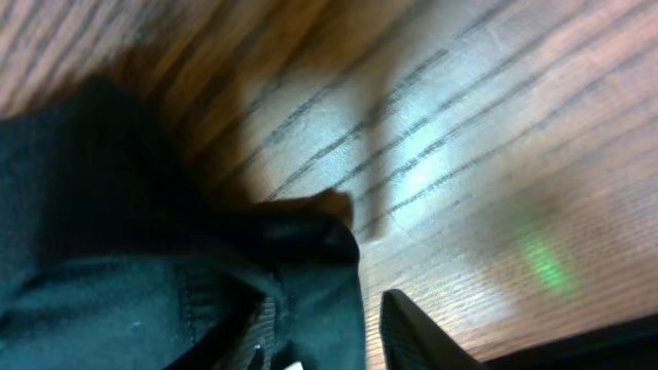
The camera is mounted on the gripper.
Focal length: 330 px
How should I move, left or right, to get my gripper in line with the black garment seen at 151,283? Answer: Left
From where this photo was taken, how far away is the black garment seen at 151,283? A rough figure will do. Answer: 96 mm
